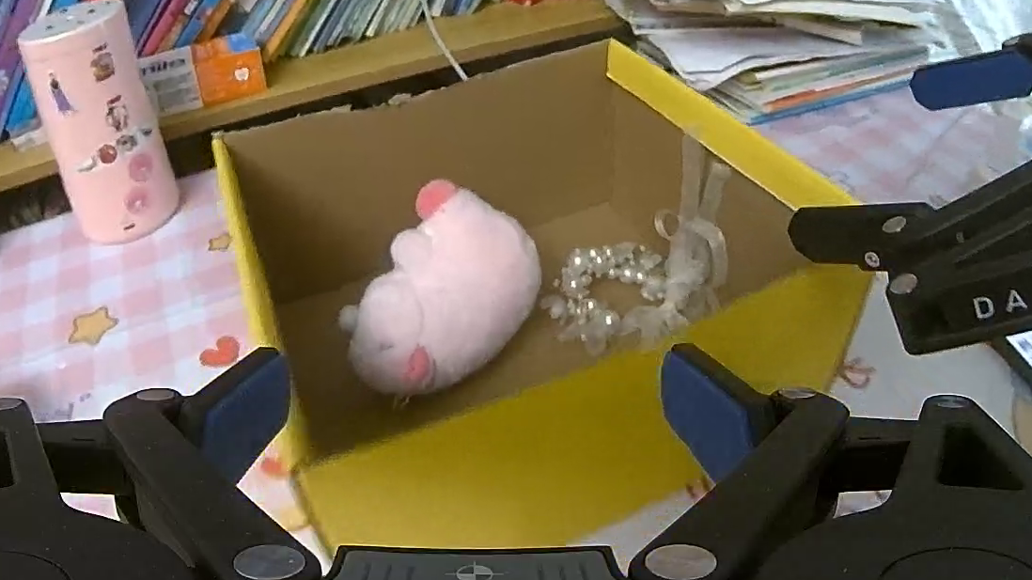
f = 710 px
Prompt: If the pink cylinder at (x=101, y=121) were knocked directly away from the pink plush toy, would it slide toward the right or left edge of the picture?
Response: left

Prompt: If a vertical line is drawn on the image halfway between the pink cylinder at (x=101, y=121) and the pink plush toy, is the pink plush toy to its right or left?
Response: right

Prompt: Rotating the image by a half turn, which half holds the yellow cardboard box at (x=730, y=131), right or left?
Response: left

